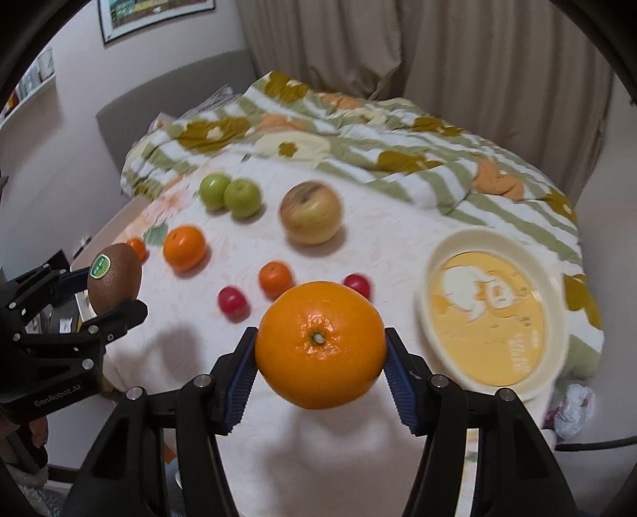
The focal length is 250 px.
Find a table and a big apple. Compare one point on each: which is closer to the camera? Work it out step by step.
Table: pixel (358, 247), depth ≈ 27.9 cm
Big apple: pixel (311, 212), depth ≈ 23.9 cm
Depths: 23.9 < 27.9
Closer: big apple
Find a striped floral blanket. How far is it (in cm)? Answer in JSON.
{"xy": [358, 131], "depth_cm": 79.3}
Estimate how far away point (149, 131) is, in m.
0.834
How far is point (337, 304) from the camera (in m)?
0.096
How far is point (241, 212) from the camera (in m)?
0.301
